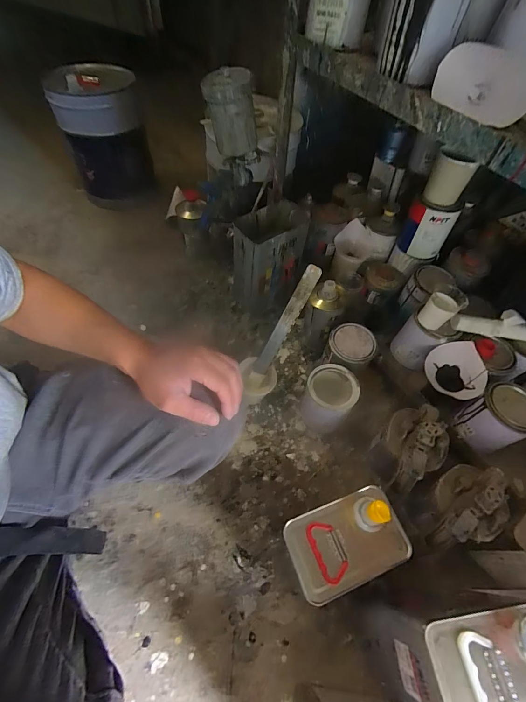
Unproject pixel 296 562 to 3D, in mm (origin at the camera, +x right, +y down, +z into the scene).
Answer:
(50, 310, 472)

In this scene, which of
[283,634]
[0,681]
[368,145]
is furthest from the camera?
[368,145]

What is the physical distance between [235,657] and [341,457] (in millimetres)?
391

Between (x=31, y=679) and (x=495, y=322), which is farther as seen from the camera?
(x=495, y=322)

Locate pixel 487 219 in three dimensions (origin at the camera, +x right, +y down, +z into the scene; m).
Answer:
(0.595, -0.349, 0.850)

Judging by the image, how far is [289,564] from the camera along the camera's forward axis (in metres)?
0.597

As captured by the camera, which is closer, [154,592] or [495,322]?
[154,592]

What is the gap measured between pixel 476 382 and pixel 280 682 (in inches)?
25.11

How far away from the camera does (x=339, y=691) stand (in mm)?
505

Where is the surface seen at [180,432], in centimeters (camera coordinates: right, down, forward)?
(-9.3, 9.2, 36.3)

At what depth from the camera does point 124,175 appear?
1074 mm

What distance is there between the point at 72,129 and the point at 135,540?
1.087 metres

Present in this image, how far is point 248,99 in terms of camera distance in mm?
597

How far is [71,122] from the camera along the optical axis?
913mm

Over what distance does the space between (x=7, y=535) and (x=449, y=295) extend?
2.647ft

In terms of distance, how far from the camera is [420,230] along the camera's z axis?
2.509ft

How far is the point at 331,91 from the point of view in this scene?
100.3cm

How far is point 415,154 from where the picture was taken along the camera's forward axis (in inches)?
31.16

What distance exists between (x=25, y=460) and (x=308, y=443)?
0.521 metres

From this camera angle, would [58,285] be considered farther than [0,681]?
Yes

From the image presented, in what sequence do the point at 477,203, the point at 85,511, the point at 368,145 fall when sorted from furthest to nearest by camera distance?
the point at 368,145 → the point at 477,203 → the point at 85,511

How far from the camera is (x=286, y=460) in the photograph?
2.294ft

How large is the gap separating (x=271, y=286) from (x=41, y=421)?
58.1cm
